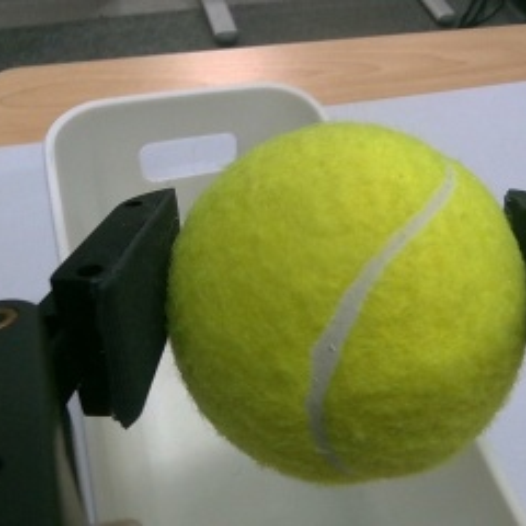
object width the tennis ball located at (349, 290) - 66 mm
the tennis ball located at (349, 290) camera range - 74 mm
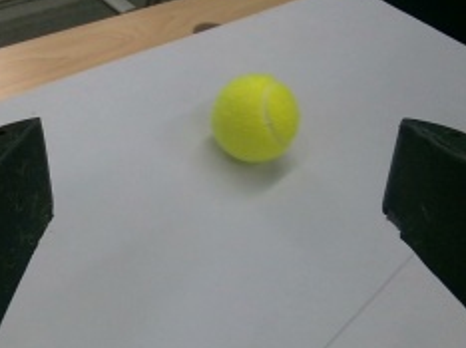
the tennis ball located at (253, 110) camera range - 301 mm
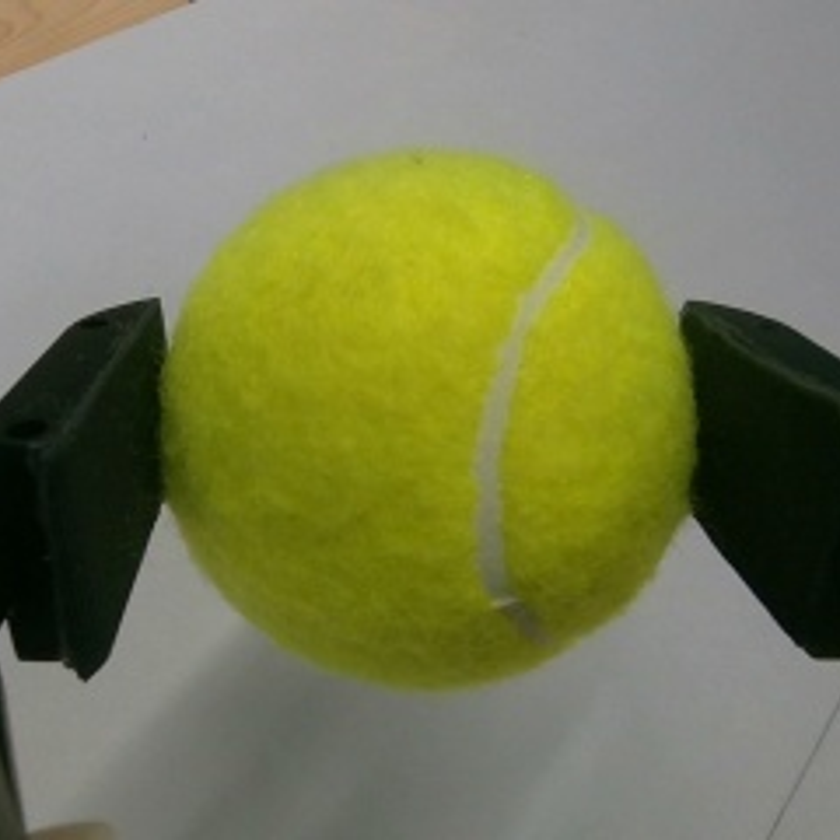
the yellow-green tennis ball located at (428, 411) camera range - 81 mm
